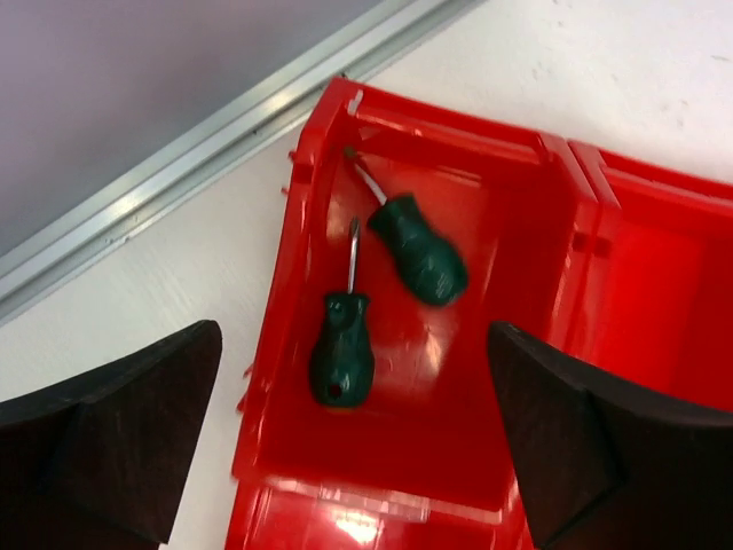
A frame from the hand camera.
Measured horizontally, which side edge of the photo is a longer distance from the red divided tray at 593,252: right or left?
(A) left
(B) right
(A) left
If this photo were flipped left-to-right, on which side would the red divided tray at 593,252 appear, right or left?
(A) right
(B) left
(B) left
